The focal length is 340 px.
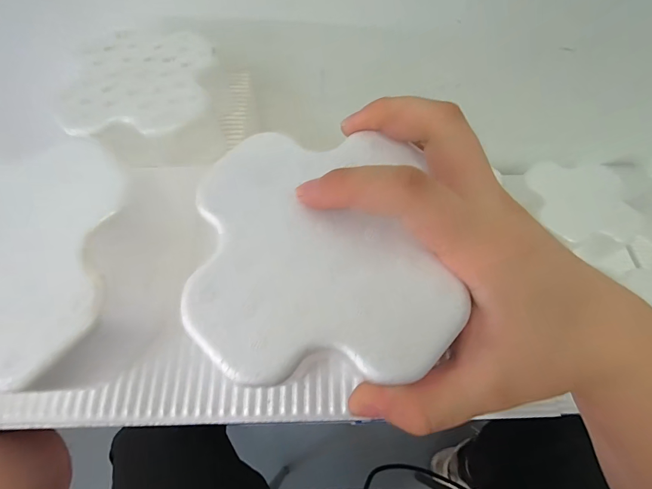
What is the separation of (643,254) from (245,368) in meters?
0.522

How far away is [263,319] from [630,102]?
20.52 inches

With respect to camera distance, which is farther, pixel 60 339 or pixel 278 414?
pixel 278 414

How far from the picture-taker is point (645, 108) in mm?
405

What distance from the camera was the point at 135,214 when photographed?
0.166 metres

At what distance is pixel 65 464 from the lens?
0.232m

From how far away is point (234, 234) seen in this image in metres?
0.151

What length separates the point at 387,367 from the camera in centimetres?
12.9

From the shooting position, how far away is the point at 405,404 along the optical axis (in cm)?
13.7

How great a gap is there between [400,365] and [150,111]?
0.243 meters

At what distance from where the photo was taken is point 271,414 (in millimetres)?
168

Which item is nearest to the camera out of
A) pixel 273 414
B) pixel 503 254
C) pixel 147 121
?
pixel 503 254

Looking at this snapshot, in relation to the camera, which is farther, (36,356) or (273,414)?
(273,414)

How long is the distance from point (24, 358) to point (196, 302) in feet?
0.222

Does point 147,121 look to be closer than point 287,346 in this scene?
No

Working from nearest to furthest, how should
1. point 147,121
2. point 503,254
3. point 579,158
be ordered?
1. point 503,254
2. point 147,121
3. point 579,158

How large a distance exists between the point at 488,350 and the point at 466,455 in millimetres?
909

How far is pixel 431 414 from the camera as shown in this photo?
135 mm

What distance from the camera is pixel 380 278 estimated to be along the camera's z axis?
13.9 centimetres

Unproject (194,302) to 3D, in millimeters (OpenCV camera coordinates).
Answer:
(-53, 23, 138)

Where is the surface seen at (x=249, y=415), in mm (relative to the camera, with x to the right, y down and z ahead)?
(-38, 84, 168)

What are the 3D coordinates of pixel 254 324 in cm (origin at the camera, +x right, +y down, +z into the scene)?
(-2.8, 3.1, 13.4)

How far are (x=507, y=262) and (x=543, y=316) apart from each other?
2.7 centimetres
